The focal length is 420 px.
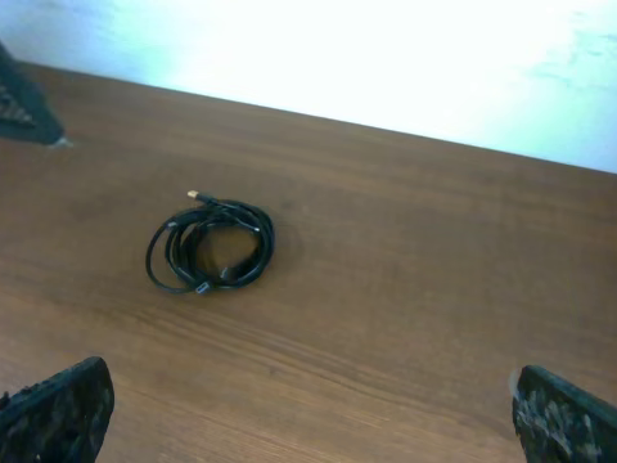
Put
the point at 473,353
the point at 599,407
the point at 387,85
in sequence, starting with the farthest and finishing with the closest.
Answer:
the point at 387,85 > the point at 473,353 > the point at 599,407

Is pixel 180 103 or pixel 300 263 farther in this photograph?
pixel 180 103

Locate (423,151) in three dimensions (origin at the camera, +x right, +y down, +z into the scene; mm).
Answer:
(180, -126, 649)

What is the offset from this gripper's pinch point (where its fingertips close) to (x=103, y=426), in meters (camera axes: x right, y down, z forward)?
(-0.048, 0.009, -0.001)

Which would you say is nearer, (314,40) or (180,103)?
(314,40)

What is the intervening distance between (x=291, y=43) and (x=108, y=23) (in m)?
0.322

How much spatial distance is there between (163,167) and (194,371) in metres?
0.325

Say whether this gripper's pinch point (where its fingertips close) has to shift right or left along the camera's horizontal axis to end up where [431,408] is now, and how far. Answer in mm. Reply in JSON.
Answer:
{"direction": "right", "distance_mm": 122}

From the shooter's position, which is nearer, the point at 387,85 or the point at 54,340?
the point at 54,340

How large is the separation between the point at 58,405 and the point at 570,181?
2.265ft

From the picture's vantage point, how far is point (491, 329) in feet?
1.533

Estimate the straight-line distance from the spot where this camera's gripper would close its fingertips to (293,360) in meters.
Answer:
0.370

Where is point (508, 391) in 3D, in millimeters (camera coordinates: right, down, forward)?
(207, 166, 425)

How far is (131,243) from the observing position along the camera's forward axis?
0.549 m

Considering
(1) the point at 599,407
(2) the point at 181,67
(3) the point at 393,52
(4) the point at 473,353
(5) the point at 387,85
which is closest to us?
(1) the point at 599,407

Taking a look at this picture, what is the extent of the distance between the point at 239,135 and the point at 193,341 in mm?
349

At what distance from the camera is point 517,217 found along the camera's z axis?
1.855ft

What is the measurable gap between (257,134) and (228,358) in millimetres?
371

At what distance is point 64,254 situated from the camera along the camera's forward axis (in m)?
0.540

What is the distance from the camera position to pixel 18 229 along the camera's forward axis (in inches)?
22.25

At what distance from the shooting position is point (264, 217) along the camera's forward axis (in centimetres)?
54.2

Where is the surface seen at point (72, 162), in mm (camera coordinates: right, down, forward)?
(-362, -105, 643)

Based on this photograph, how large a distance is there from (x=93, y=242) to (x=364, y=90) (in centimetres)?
44.6

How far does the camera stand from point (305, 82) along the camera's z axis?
66.6cm

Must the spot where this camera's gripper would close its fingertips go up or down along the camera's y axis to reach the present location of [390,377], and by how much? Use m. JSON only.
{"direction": "down", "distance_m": 0.119}

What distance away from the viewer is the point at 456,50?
0.551 meters

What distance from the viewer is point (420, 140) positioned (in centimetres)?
66.4
